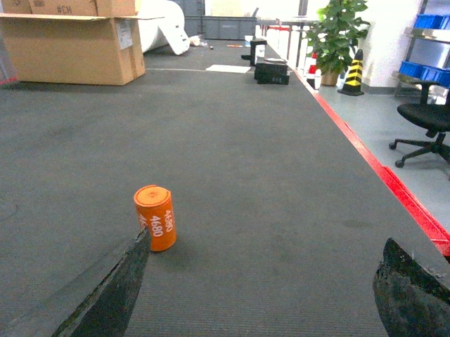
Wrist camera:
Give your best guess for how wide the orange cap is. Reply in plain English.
Best guess: 0.043 metres.
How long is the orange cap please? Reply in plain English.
I'd put the orange cap at 0.090 metres.
